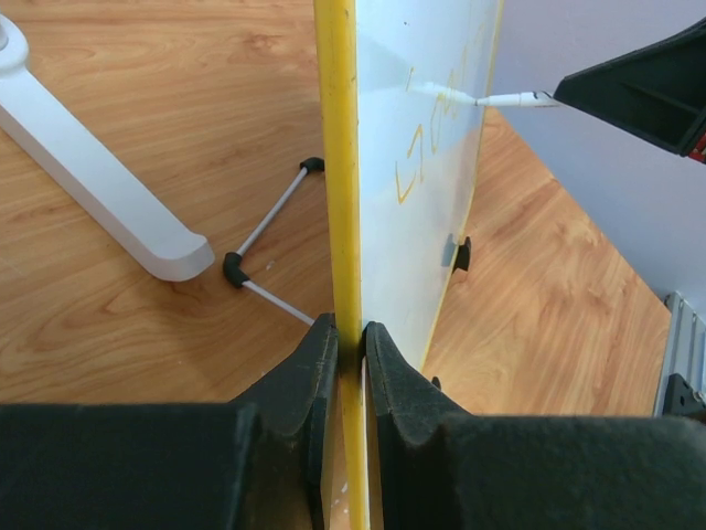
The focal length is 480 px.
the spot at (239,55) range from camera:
0.435 m
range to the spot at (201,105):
0.375 m
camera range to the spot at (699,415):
0.488 m
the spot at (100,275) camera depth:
0.263 m
